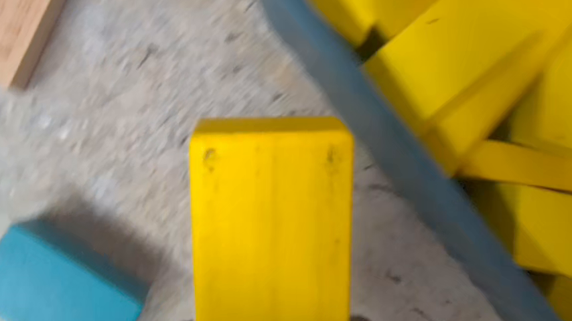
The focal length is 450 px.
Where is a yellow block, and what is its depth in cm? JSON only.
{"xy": [271, 169], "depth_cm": 7.8}
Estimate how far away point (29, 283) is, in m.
0.15
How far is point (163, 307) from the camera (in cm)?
17.4
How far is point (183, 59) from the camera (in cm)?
18.7
